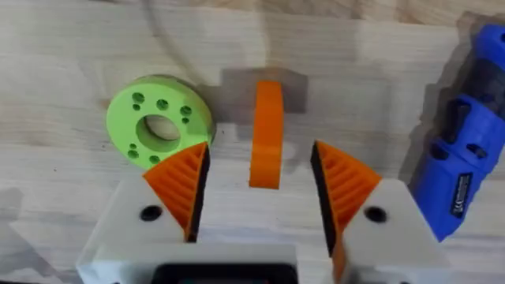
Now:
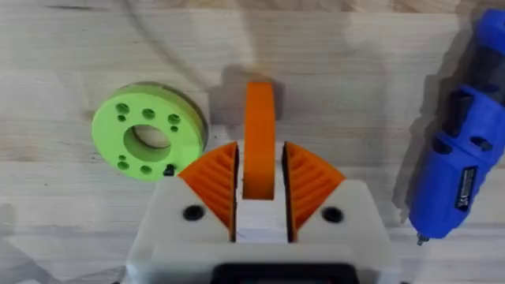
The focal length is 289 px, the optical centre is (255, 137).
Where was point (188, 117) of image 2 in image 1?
[199, 110]
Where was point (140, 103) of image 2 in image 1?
[155, 94]
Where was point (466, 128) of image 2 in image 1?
[463, 135]
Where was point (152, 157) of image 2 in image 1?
[162, 147]
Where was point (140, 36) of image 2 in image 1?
[161, 31]
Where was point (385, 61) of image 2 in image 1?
[389, 68]
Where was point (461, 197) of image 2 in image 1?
[457, 203]
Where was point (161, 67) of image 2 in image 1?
[177, 61]
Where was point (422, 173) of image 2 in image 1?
[420, 178]
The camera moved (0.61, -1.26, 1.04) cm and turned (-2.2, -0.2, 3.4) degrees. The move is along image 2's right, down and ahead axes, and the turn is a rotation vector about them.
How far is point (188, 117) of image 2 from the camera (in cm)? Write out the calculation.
In image 1: (199, 110)
Lens distortion: small
Without the rotation = (199, 110) rotated by (2.2, 0.2, -3.4) degrees = (198, 102)
Shift in y = 102 - 117 = -15 px
Pixels from centre = 102 - 137 = -35 px
Depth = (focal length · move down - pixels from centre · move ahead) / shift = (289 · (-1.26) - (-35) · 1.04) / (-15) = (-364.14 - (-36.4)) / (-15) = -327.74 / (-15) = 21.8 cm
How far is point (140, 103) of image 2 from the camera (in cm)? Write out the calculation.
In image 1: (155, 94)
Lens distortion: small
Without the rotation = (155, 94) rotated by (2.2, 0.2, -3.4) degrees = (153, 89)
Shift in y = 89 - 103 = -14 px
Pixels from centre = 89 - 137 = -48 px
Depth = (focal length · move down - pixels from centre · move ahead) / shift = (289 · (-1.26) - (-48) · 1.04) / (-14) = (-364.14 - (-49.92)) / (-14) = -314.22 / (-14) = 22.4 cm
